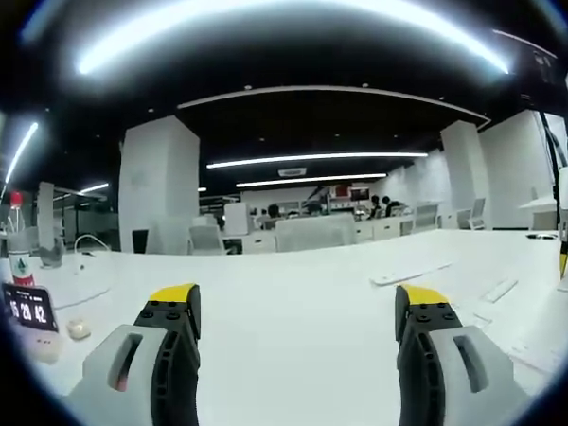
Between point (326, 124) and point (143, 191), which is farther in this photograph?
point (326, 124)

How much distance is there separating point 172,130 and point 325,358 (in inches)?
139.70

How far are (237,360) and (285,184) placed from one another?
469.0 centimetres

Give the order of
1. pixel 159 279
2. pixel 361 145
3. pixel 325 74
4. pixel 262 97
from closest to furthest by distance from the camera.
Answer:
1. pixel 159 279
2. pixel 325 74
3. pixel 262 97
4. pixel 361 145

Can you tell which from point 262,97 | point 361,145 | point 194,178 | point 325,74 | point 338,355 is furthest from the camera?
point 361,145

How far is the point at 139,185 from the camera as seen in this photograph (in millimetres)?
2541

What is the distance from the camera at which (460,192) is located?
10.010 ft

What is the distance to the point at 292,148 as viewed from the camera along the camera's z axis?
4.364 m

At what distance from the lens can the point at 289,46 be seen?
179.6 centimetres

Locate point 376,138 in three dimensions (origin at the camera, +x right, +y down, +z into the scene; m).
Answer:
(2.088, -1.686, 3.996)

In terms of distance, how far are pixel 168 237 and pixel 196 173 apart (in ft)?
4.771

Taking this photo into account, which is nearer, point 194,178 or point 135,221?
point 135,221

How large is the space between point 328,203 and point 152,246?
3.744 metres

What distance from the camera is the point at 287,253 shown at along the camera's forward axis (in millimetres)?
1119

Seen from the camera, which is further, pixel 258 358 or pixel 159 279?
pixel 159 279

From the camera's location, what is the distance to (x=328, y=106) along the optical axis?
305.3 centimetres

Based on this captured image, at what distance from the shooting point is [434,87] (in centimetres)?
210.8

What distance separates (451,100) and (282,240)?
3976 millimetres

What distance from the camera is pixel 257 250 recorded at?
2511 mm

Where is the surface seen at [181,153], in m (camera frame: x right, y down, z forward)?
(-1.783, -0.995, 3.027)

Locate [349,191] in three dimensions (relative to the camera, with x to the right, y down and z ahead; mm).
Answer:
(1591, -513, 4665)

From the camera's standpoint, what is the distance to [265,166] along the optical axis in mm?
4686

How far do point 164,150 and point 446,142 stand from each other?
18.873 ft
